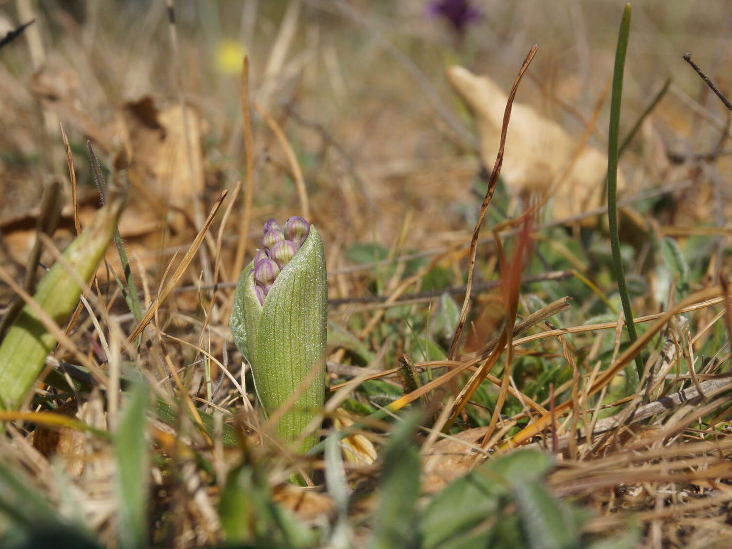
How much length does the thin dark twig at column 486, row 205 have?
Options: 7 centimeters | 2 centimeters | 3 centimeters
7 centimeters
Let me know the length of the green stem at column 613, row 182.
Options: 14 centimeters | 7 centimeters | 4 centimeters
7 centimeters
